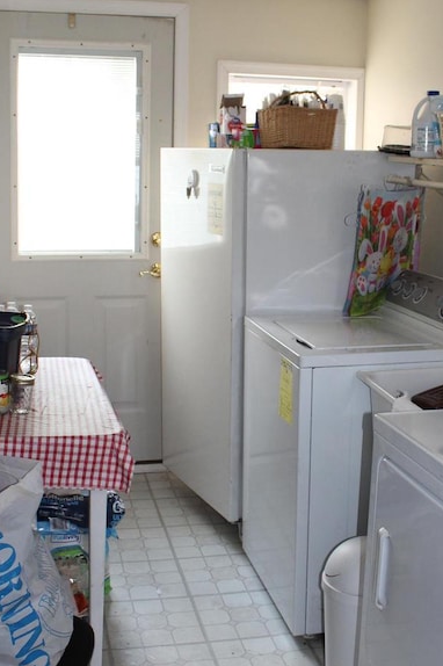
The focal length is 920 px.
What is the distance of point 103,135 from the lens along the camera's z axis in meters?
4.15

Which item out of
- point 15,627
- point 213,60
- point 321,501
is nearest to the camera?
point 15,627

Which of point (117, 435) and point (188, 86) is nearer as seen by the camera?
point (117, 435)

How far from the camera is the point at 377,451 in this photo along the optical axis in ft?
7.05

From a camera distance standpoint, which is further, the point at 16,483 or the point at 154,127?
the point at 154,127

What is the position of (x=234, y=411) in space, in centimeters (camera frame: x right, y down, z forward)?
(5, 29, 342)

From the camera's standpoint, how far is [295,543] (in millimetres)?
2875

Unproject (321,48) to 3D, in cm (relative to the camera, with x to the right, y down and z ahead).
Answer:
(47, -132, 420)

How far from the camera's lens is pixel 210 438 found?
3.63 meters

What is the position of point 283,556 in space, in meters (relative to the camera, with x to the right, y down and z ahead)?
(0.20, 0.72, 3.00)

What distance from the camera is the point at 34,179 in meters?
4.14

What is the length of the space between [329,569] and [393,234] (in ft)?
4.23

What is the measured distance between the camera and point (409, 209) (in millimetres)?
3327

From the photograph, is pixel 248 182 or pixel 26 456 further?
pixel 248 182

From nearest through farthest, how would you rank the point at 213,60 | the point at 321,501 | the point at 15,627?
the point at 15,627
the point at 321,501
the point at 213,60

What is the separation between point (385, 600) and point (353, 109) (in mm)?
2791

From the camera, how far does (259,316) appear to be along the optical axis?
3.32 m

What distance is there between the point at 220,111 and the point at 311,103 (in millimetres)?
365

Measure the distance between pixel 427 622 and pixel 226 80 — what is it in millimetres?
2888

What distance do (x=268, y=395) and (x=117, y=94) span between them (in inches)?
70.3

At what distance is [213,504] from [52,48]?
6.88 feet

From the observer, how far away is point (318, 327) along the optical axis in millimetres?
3134

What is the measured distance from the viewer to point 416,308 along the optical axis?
3136 mm
